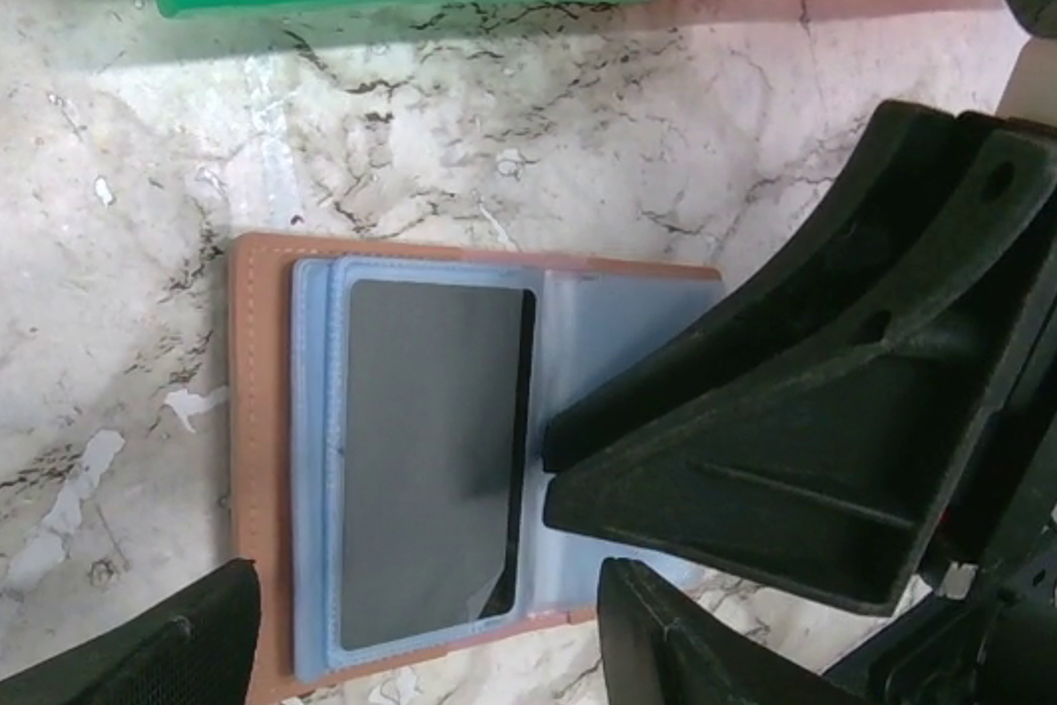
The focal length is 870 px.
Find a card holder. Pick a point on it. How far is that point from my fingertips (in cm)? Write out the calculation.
Where the fingertips would meet: at (427, 576), depth ≈ 14.9 cm
Card holder: at (458, 323), depth ≈ 20.4 cm
Forward = object depth - fingertip depth = 20.4 - 14.9 = 5.5 cm
Right of the fingertips ≈ 0.5 cm
Down from the fingertips ≈ -5.3 cm
Distance = √(forward² + right² + down²) = √(5.5² + 0.5² + (-5.3)²) = 7.7 cm
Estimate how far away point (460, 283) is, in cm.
20.2
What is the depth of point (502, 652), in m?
0.246
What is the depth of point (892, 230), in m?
0.198
